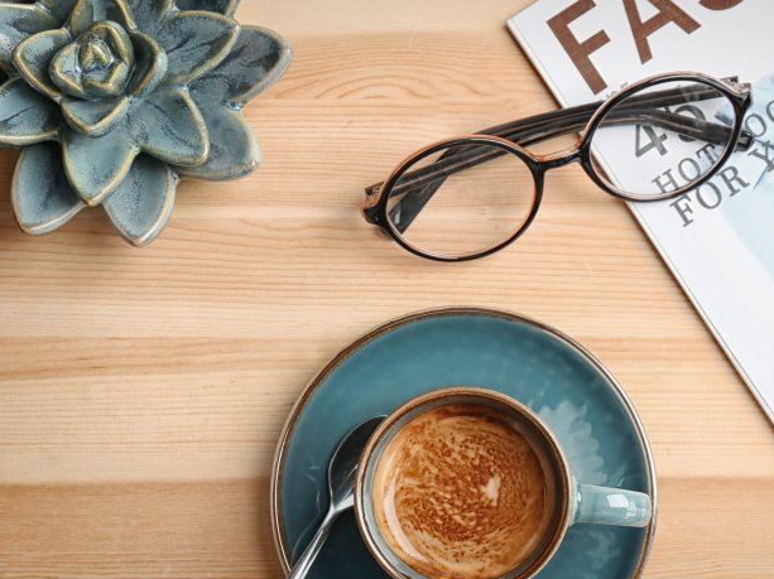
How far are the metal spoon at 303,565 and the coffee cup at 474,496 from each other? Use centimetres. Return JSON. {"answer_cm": 6.2}
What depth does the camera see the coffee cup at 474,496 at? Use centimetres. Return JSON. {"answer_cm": 40.8}
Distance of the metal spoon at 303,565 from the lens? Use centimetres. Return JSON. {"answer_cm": 40.8}
